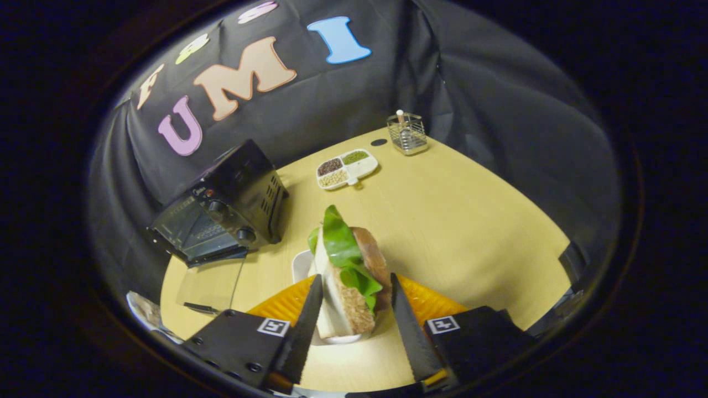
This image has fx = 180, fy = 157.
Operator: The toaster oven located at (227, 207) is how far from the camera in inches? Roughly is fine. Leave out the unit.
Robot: 9
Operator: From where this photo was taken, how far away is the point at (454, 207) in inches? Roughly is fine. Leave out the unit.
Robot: 10
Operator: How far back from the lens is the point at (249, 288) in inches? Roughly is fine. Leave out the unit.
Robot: 10
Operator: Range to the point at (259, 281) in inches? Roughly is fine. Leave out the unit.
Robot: 10
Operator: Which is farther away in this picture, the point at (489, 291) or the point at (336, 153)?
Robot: point at (336, 153)
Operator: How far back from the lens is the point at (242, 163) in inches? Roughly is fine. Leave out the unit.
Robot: 12
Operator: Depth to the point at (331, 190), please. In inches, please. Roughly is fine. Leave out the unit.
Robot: 16
